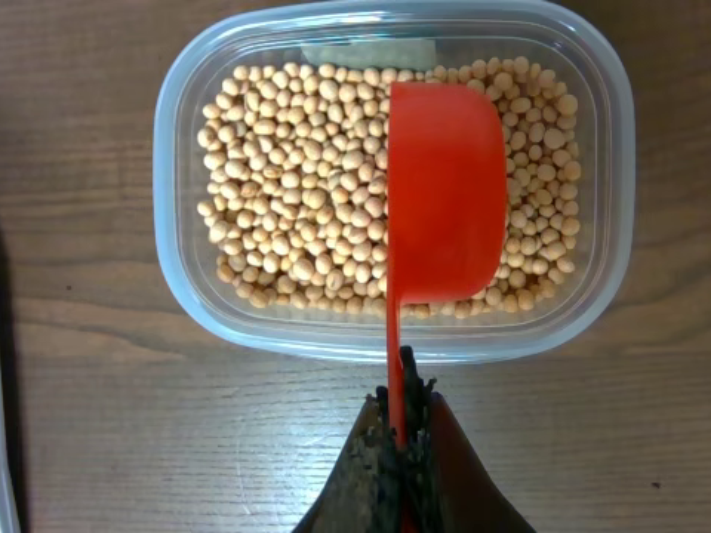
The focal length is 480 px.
I need to know which is nearer the camera, pixel x=102, y=341 or pixel x=302, y=305.
Pixel x=302, y=305.

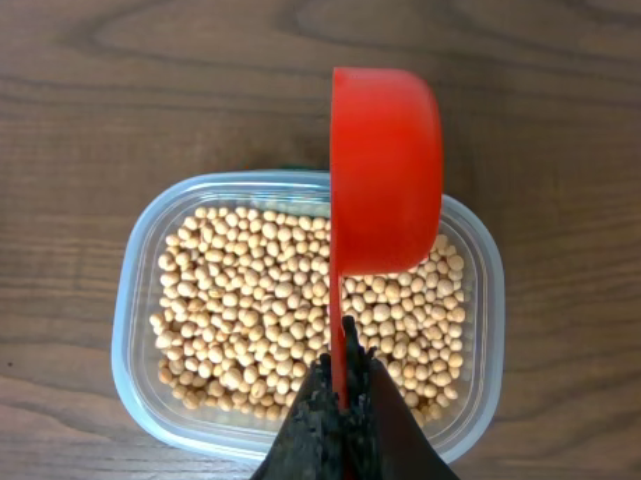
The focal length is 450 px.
I need to know which is nearer the camera, pixel x=240, y=469 or pixel x=205, y=191.
Pixel x=205, y=191.

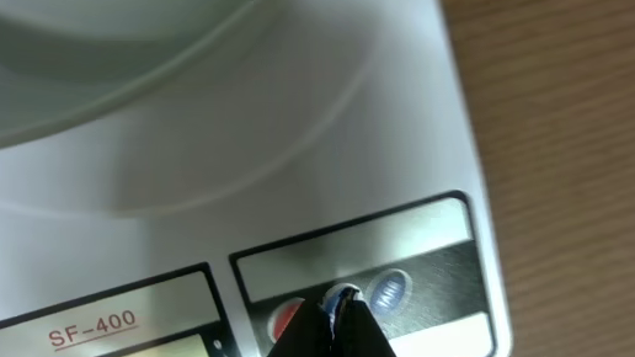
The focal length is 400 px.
I need to know which is nearer the camera, pixel x=128, y=30 or pixel x=547, y=68.
Pixel x=128, y=30.

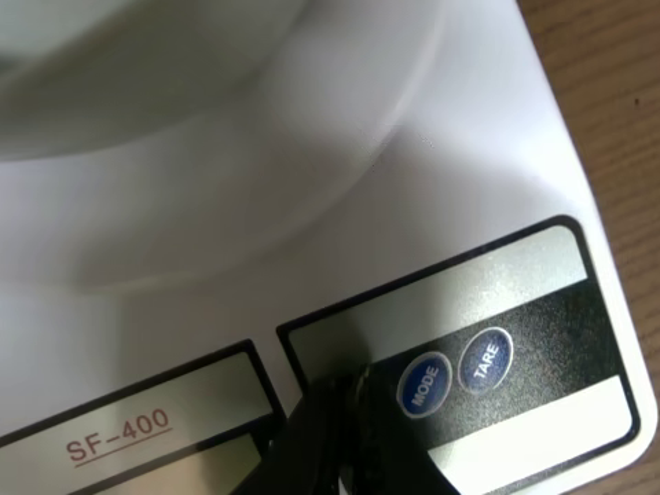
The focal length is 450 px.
I need to know which is nearer the camera, pixel x=344, y=66 or pixel x=561, y=87.
Pixel x=344, y=66.

